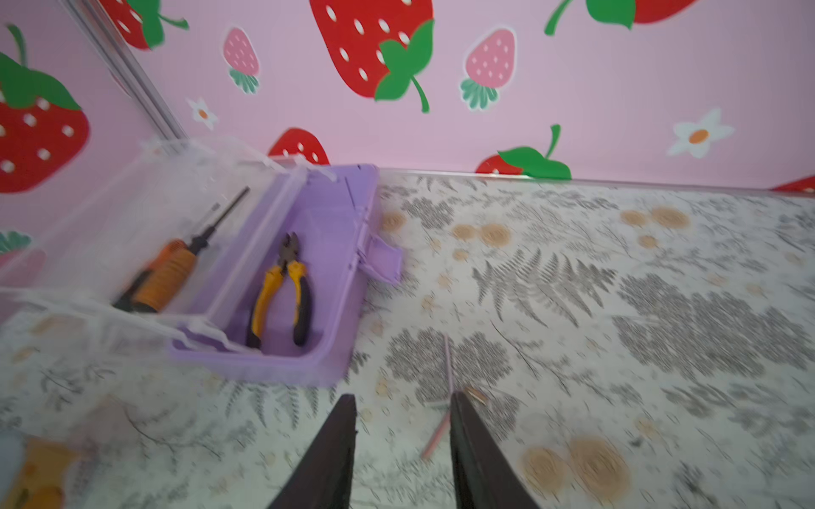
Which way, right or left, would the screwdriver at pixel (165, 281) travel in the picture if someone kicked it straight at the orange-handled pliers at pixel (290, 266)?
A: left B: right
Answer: B
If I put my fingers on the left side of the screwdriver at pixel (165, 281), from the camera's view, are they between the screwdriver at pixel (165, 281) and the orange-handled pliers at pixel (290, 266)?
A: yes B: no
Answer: B
